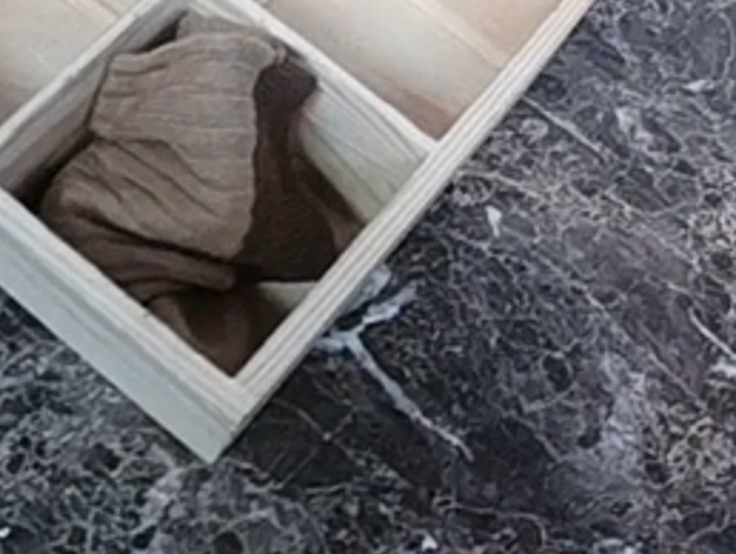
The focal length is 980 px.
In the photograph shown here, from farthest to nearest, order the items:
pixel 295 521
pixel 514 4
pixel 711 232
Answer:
1. pixel 711 232
2. pixel 514 4
3. pixel 295 521

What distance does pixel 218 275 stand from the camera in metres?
0.23

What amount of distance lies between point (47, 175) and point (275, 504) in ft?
0.33

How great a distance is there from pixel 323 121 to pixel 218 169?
4.4 cm

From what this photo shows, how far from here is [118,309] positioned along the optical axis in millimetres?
193

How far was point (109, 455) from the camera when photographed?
0.769ft

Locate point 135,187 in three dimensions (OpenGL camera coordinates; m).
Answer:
(-0.052, 0.021, -0.218)

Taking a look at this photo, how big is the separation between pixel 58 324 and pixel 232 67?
3.02 inches

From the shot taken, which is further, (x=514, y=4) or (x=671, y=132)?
(x=671, y=132)

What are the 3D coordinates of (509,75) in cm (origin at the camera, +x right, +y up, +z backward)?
(3.6, 5.0, -23.9)

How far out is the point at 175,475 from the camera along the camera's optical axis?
0.24 metres

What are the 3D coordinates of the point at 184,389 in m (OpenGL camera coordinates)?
(-0.037, -0.023, -0.195)

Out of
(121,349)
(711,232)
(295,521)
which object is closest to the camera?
(121,349)

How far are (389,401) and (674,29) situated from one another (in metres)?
0.18

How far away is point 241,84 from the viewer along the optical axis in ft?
0.67

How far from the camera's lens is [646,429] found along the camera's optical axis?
277mm

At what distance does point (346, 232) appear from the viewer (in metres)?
0.27

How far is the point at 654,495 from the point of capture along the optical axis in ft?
0.89

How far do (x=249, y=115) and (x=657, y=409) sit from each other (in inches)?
5.96

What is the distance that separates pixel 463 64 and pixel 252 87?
0.11m

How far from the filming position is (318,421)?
252mm

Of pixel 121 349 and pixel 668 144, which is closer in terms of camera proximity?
pixel 121 349

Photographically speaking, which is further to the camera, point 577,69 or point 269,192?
point 577,69
